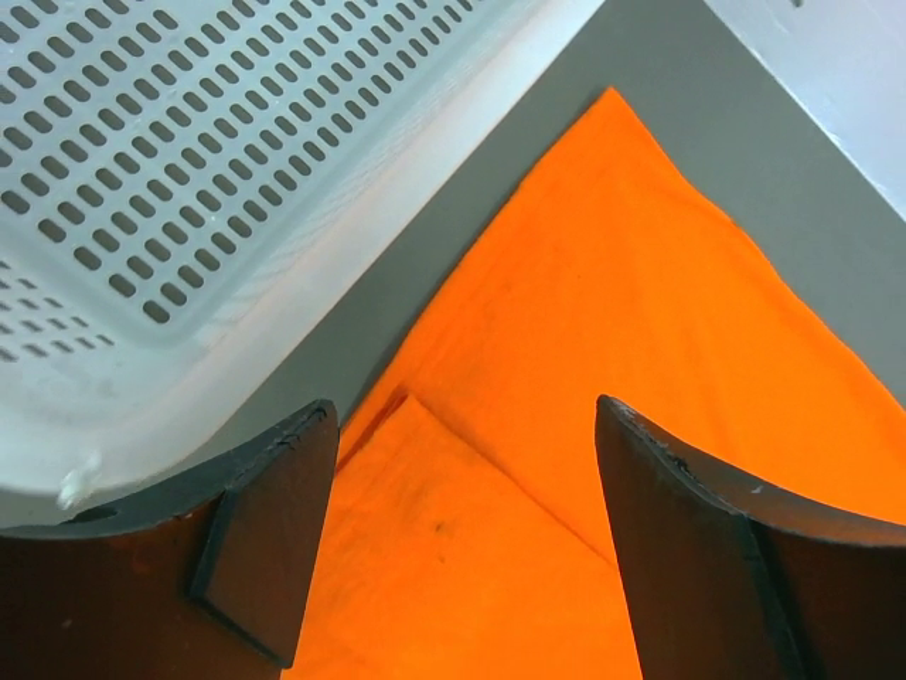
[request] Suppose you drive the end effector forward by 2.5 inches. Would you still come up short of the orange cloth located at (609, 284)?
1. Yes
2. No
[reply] 1
